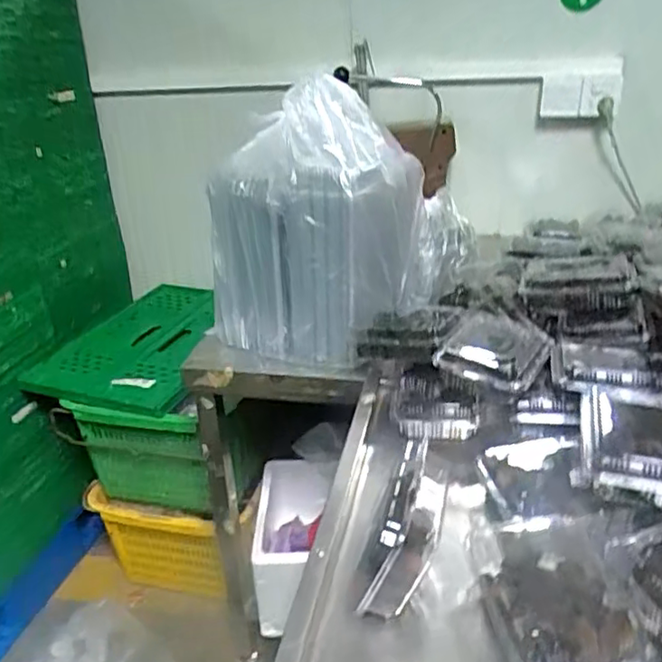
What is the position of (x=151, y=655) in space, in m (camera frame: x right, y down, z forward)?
(-0.393, 0.709, 1.384)

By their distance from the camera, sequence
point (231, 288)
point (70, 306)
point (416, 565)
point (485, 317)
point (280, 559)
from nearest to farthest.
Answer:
point (416, 565) → point (485, 317) → point (231, 288) → point (280, 559) → point (70, 306)

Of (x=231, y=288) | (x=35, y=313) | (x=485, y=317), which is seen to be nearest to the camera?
(x=485, y=317)

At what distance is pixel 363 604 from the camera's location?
62.3 centimetres

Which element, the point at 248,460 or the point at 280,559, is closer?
the point at 280,559

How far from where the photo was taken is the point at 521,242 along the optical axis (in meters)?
1.427

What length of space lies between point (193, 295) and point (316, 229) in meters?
0.820

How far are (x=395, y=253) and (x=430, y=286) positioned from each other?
0.198 metres

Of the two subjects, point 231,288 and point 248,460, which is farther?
point 248,460

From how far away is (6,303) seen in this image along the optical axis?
4.096ft

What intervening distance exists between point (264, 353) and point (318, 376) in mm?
117

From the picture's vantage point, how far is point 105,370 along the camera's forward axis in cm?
147.1

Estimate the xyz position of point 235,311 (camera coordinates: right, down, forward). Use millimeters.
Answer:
(-164, -33, 1086)

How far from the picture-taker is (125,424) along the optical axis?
1329mm

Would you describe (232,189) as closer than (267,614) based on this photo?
Yes

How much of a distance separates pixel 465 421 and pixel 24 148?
3.101ft

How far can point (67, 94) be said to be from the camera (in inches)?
44.56

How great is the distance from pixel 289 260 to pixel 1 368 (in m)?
0.718

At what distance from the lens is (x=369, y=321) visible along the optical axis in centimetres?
103.7

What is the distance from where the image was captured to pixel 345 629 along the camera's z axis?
24.96 inches

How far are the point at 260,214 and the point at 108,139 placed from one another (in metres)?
0.608

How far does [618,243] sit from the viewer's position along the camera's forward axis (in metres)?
1.032

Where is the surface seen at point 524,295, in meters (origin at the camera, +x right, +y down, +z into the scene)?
(0.306, -0.057, 1.002)
